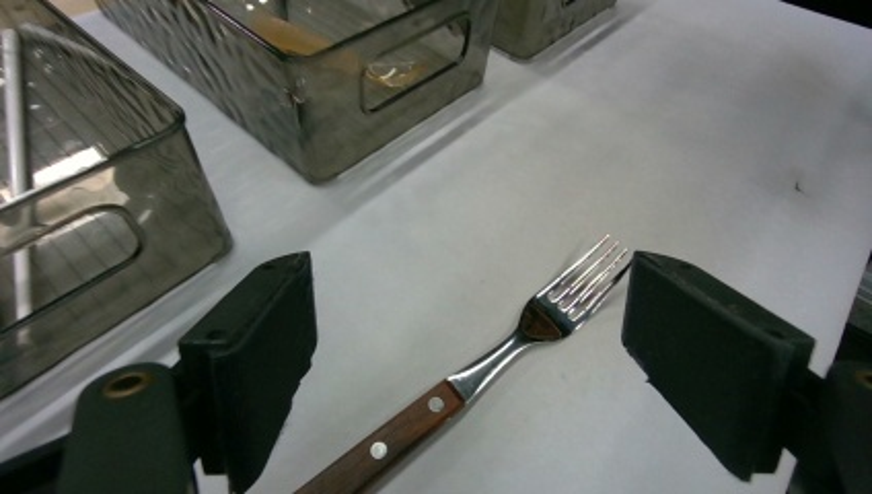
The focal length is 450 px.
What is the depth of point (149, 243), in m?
0.175
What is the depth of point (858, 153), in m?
0.298
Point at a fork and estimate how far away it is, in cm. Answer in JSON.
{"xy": [564, 303], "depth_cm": 21.2}
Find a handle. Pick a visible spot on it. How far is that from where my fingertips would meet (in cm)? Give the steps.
Where the fingertips would meet: at (473, 277), depth ≈ 11.4 cm
Handle: at (367, 460), depth ≈ 16.0 cm
Ahead = object depth − fingertip depth = 16.0 − 11.4 = 4.6 cm
Right of the fingertips ≈ -3.4 cm
Down from the fingertips ≈ 6.9 cm
Straight-line distance = √(ahead² + right² + down²) = √(4.6² + (-3.4)² + 6.9²) = 9.0 cm
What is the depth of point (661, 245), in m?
0.239
